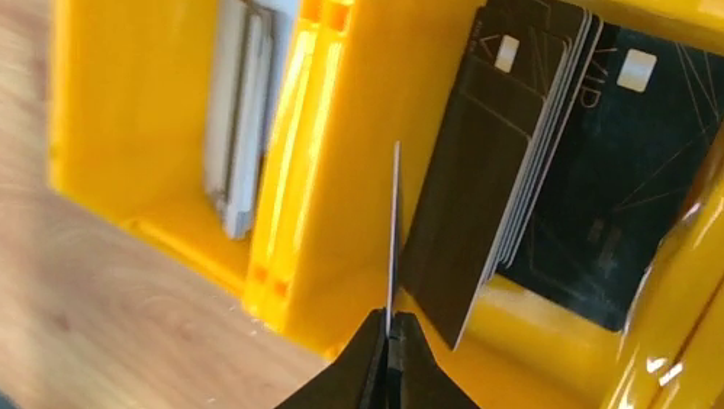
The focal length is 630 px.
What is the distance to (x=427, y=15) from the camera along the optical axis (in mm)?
196

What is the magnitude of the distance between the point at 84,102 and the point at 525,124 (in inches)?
6.84

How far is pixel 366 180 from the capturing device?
211mm

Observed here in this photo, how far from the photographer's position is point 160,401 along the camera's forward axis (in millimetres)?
404

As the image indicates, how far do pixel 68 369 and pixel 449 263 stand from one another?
34.8 cm

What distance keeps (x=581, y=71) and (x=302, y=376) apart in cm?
21.5

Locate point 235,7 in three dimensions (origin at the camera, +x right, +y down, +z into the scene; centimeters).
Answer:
(-5.1, -8.1, 27.0)

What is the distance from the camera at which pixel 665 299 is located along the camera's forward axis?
0.141 m

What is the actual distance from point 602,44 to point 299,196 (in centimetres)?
10.3

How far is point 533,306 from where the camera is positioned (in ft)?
0.789

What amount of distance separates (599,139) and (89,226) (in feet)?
1.063

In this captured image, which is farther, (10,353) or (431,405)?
(10,353)

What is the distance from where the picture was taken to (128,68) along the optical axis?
10.58 inches

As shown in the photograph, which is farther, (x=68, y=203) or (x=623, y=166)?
(x=68, y=203)

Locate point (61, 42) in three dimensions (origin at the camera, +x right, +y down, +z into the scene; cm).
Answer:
(-11.0, -5.9, 24.5)

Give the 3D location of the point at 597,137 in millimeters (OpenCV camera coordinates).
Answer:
(74, -21, 192)

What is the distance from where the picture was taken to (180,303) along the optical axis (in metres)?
0.370

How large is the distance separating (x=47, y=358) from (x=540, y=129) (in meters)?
0.423

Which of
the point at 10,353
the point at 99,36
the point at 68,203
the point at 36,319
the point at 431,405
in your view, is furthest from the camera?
the point at 10,353

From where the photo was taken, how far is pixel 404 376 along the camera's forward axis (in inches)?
3.90

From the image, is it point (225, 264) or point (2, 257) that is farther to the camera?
point (2, 257)

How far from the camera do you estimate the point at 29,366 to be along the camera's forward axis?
490 millimetres

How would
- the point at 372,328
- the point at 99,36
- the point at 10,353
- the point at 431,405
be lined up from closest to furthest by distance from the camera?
the point at 431,405 < the point at 372,328 < the point at 99,36 < the point at 10,353
